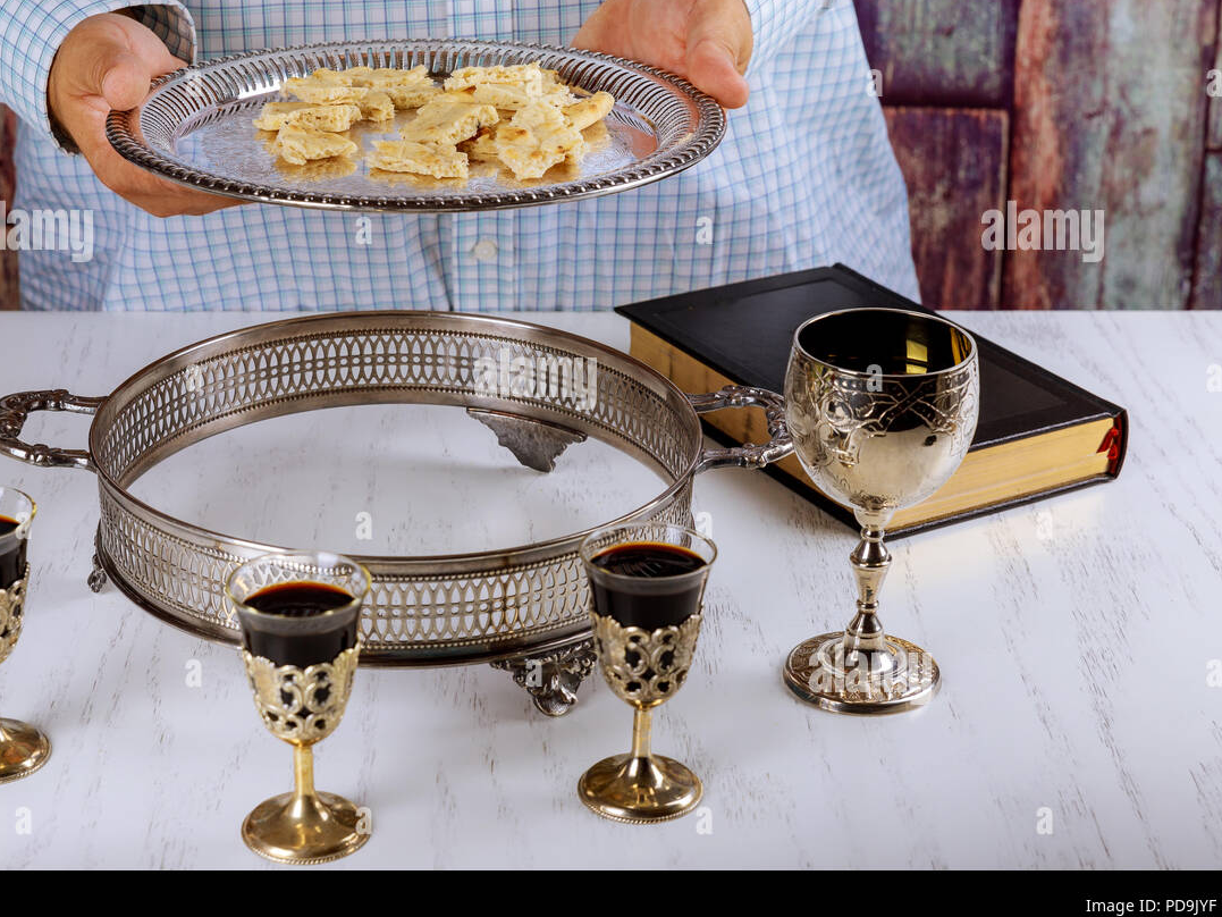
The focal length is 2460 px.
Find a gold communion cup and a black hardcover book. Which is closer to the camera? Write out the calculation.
Gold communion cup: pixel (301, 690), depth ≈ 93.9 cm
Black hardcover book: pixel (1012, 392), depth ≈ 121.1 cm
Compare the depths: 93.9 < 121.1
Closer to the camera: gold communion cup
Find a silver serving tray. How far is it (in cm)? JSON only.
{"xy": [384, 376], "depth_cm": 123.7}
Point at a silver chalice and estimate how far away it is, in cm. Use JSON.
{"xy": [876, 469], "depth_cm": 102.4}
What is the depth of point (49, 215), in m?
1.615
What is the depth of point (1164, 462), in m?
1.245
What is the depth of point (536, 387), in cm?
120.9
